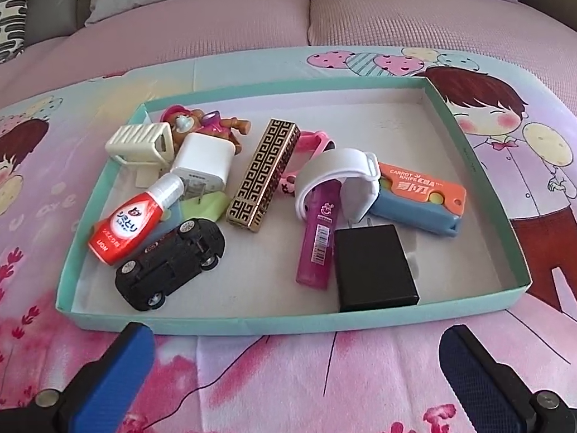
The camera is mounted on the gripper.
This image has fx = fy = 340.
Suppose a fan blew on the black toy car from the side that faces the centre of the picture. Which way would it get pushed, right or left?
Left.
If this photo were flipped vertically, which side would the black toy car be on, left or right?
Left.
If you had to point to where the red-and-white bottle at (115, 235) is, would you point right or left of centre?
Left.
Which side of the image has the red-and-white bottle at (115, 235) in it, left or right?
Left.
